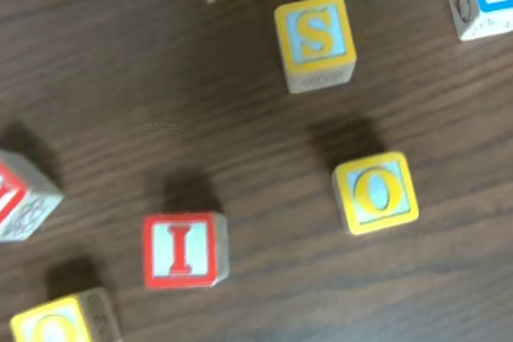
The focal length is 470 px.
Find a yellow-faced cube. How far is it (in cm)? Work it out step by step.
Location: (310, 21)
Endpoints: (282, 50), (351, 36)
Apparent span = √((351 − 282)² + (50 − 36)²) = 70 px
Real span ≈ 3.0 cm
Depth = focal length × real span ÷ apparent span = 470 × 3.0 ÷ 70 = 20.1 cm
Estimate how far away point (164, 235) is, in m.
0.195
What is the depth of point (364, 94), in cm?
22.7
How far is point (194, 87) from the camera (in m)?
0.227
